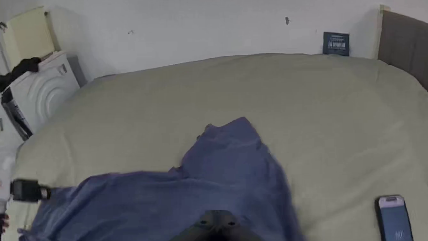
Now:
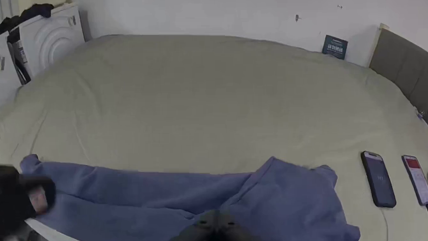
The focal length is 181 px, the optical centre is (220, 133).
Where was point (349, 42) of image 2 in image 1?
[350, 35]
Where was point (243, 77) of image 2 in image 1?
[224, 115]
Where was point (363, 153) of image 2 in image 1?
[377, 201]
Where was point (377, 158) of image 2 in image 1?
[396, 203]
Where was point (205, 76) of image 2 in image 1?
[181, 122]
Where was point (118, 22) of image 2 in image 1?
[107, 63]
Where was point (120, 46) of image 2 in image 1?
[108, 91]
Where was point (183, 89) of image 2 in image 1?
[155, 145]
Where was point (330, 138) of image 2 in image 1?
[333, 188]
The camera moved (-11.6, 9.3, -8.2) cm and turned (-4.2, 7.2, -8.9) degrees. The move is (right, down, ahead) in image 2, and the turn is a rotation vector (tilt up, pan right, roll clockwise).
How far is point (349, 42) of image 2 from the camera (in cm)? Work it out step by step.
Match in image 1: (350, 35)
Lens distortion: too large to triangulate
Estimated depth ≈ 93.4 cm
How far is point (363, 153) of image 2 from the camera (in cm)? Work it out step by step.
Match in image 1: (377, 201)
Lens distortion: too large to triangulate
Estimated depth ≈ 35.3 cm
